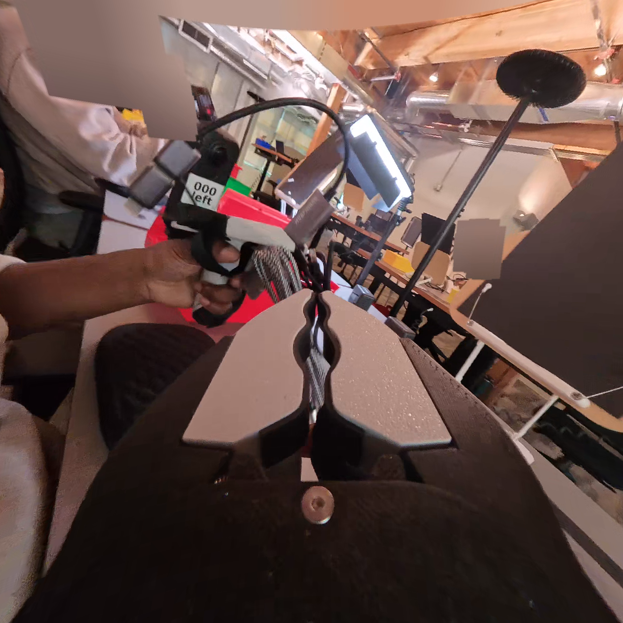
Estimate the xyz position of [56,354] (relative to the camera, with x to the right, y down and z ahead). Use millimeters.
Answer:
(-299, 51, 336)

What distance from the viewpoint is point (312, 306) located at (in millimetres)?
118

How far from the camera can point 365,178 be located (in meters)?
1.07

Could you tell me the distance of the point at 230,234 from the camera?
21.8 centimetres

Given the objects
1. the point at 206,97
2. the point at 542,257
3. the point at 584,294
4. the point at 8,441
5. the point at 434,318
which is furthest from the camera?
the point at 434,318

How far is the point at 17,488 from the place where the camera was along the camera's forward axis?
0.18 m

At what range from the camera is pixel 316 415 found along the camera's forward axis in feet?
0.74

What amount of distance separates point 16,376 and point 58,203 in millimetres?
693

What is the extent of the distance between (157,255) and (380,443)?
0.877ft

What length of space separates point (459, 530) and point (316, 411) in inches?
6.65

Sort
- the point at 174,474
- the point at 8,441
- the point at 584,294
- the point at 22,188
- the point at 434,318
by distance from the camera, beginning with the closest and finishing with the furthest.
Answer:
the point at 174,474, the point at 8,441, the point at 584,294, the point at 22,188, the point at 434,318

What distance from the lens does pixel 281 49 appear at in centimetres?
490.7

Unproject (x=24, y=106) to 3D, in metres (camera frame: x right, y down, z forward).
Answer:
(-0.621, -0.444, 0.621)

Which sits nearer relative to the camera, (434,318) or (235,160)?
(235,160)

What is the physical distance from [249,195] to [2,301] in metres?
1.61

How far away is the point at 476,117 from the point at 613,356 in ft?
14.30

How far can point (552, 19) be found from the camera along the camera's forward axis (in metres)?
2.56

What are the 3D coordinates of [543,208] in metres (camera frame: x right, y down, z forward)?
(4.052, -1.794, 4.840)

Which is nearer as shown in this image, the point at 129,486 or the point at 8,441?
the point at 129,486

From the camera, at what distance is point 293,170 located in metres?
1.36

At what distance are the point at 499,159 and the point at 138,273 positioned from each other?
5956mm

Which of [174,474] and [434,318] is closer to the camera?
[174,474]

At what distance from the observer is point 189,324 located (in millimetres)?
405
